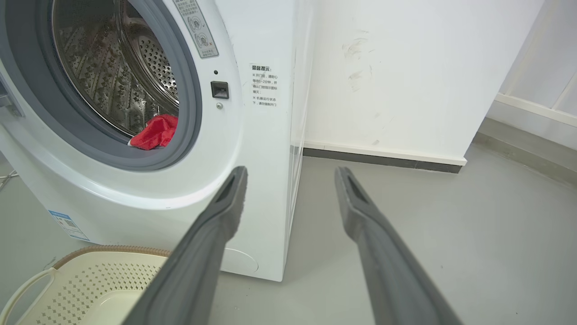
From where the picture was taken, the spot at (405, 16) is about 67.8 centimetres away.
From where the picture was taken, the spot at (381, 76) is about 79.7 centimetres away.
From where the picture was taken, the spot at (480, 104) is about 78.2 centimetres away.
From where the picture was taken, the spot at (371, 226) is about 7.7 centimetres away.
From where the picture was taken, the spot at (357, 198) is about 8.9 centimetres away.
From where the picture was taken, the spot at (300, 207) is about 77.6 centimetres away.
